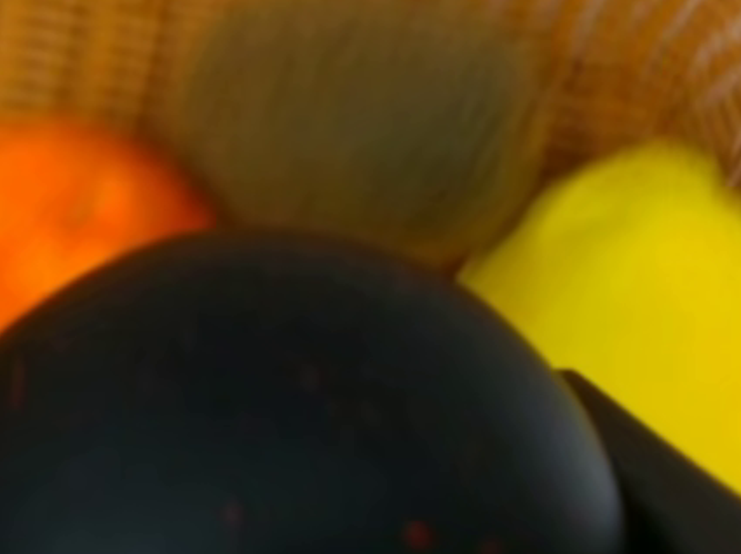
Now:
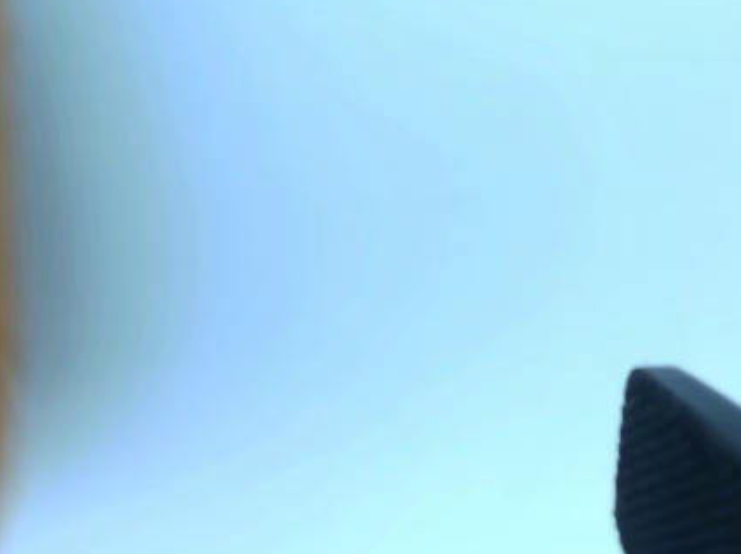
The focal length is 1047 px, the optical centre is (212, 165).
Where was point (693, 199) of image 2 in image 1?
out of view
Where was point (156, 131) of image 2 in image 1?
out of view
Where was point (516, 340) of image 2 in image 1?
out of view
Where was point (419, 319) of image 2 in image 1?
out of view
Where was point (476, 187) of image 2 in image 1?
out of view
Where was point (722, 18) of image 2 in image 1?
out of view
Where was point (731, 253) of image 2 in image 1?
out of view
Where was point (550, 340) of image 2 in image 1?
out of view
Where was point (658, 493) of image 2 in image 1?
on the gripper
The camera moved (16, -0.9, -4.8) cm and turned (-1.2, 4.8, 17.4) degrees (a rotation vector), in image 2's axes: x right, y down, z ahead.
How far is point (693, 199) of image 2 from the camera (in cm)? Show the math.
Same point in image 1: out of view, so can't triangulate
Depth ≈ 32.3 cm
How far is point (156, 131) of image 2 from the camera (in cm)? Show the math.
Same point in image 1: out of view, so can't triangulate
Depth ≈ 33.0 cm
